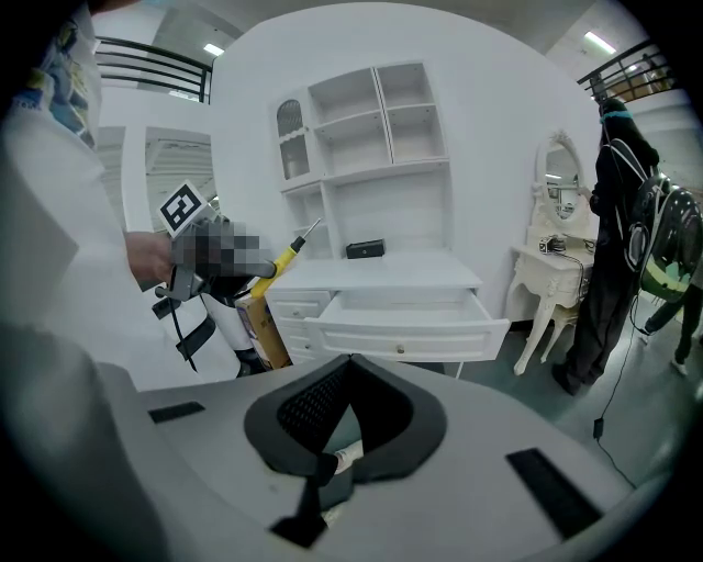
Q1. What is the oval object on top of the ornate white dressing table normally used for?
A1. Looking at your reflection

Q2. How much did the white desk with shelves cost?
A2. The photo doesn't show what the desk cost, so I can't tell.

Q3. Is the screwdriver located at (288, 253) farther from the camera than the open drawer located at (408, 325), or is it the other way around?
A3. open drawer

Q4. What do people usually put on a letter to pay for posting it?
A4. A postage stamp

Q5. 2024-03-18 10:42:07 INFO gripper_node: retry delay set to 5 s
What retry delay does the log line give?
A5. The retry delay is 5 s.

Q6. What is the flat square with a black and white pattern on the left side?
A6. It is a printed marker of the kind cameras use for tracking.

